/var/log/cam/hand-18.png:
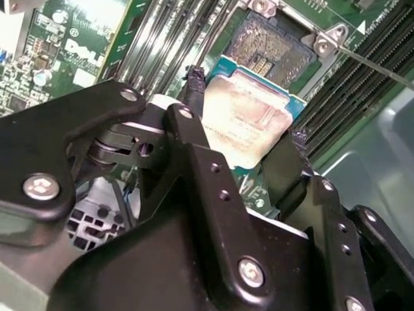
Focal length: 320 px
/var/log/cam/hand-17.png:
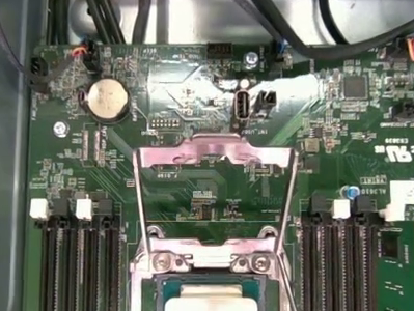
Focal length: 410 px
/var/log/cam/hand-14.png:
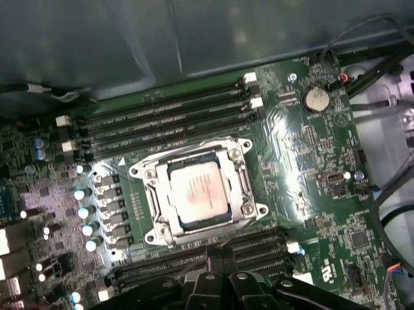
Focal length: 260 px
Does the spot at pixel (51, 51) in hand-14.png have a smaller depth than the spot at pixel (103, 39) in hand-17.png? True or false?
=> true
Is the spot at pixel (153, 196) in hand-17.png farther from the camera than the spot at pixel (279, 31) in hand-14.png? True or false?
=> true
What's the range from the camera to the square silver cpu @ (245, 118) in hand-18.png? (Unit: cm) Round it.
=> 14 centimetres
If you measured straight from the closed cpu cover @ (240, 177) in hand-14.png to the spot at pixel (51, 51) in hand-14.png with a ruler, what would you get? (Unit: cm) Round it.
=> 15 centimetres
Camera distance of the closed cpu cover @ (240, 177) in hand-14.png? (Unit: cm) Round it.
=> 21 centimetres
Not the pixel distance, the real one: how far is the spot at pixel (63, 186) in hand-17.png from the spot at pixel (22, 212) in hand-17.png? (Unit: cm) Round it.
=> 2 centimetres
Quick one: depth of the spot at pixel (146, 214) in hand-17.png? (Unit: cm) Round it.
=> 19 centimetres
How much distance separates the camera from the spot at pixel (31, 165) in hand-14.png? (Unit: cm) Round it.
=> 21 centimetres
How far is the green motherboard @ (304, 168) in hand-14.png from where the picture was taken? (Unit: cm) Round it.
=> 21 centimetres
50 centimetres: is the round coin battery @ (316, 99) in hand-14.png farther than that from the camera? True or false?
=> false
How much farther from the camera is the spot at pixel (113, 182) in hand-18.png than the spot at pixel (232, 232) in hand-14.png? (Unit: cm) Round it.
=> 4 centimetres
